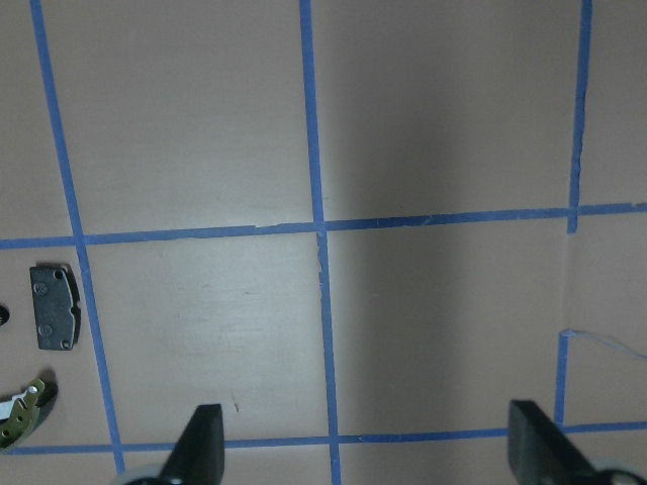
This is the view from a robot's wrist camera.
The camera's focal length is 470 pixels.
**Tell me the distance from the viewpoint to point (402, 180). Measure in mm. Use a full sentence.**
Along the camera's viewing axis, point (402, 180) is 445 millimetres out.

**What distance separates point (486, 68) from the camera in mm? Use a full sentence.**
The range from the camera to point (486, 68) is 419 millimetres.

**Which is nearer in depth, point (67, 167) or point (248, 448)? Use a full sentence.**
Between point (248, 448) and point (67, 167), the nearer to the camera turns out to be point (67, 167).

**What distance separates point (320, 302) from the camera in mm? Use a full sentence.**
Along the camera's viewing axis, point (320, 302) is 476 millimetres out.

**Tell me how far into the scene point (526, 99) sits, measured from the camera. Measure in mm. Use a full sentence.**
From the viewpoint of this photo, point (526, 99) is 425 millimetres away.

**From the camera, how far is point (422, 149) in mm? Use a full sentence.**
Seen from the camera, point (422, 149) lies at a depth of 438 millimetres.

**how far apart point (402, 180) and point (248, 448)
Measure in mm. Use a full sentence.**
As the crow flies, point (402, 180) to point (248, 448) is 335 millimetres.

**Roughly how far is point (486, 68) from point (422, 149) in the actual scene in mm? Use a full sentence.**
The direct distance between point (486, 68) and point (422, 149) works out to 89 millimetres.

